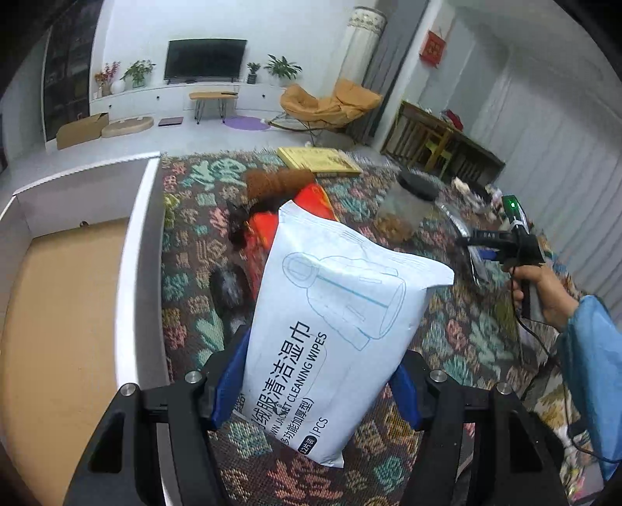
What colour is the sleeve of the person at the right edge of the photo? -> The sleeve is light blue.
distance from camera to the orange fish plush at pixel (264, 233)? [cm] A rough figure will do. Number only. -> 25
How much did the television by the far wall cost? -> I can't tell the television's price from a photo.
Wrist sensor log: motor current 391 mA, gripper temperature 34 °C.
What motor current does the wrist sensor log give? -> 391 mA
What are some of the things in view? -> Wipes packet, patterned cloth, television, armchair, potted plants
